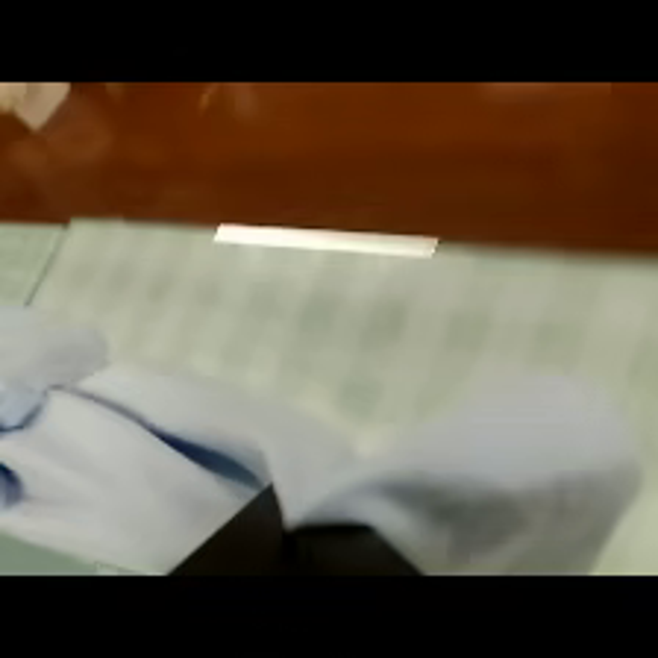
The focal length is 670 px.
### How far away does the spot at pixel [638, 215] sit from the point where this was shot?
around 56.9 centimeters

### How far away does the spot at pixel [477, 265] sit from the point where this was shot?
around 61.6 centimeters

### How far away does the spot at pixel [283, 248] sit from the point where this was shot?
around 74.2 centimeters

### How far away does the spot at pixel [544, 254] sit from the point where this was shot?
around 59.3 centimeters

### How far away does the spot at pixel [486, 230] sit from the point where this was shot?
around 63.1 centimeters

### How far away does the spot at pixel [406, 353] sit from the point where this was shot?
around 61.6 centimeters

